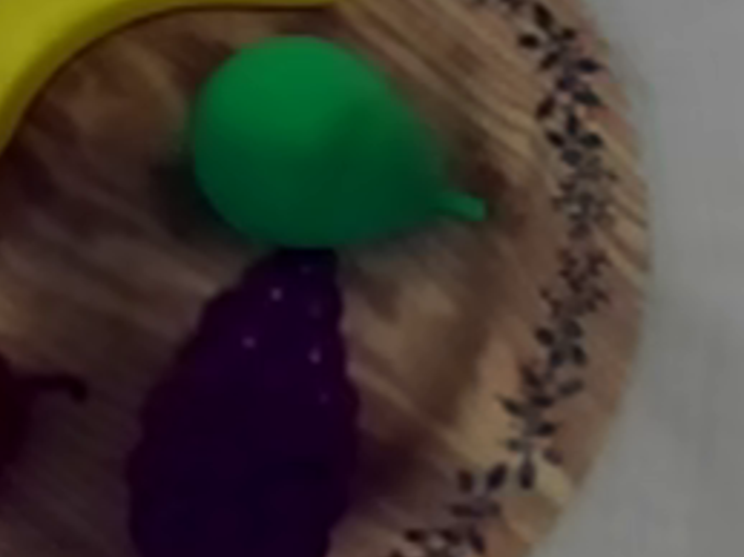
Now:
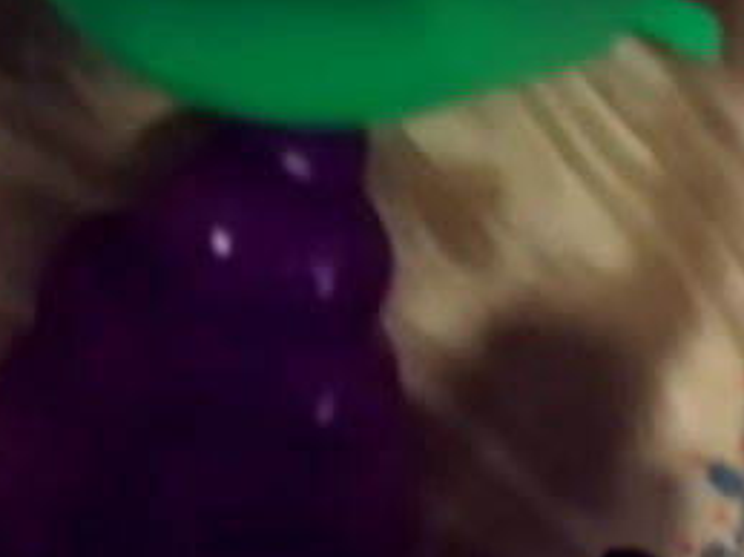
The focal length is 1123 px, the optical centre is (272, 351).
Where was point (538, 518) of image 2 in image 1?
[428, 432]
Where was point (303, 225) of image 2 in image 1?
[309, 286]
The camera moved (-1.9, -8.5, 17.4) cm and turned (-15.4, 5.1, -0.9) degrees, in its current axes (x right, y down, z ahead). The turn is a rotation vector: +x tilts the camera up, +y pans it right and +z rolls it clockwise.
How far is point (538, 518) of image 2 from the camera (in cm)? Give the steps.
Match in image 1: (428, 432)
Lens distortion: too large to triangulate
Depth by eye: about 14.4 cm
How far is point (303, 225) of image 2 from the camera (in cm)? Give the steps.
Match in image 1: (309, 286)
Lens distortion: small
With the camera's turn undone = (309, 286) rotated by (15.4, -5.1, 0.9) degrees = (211, -30)
Shift in y = -30 - 225 = -255 px
Pixels from centre = -30 - 351 = -381 px
Depth = (focal length * move down - pixels from centre * move ahead) / shift = (1123 * (-8.5) - (-381) * 17.4) / (-255) = (-9545.5 - (-6629.4)) / (-255) = -2916.1 / (-255) = 11.4 cm
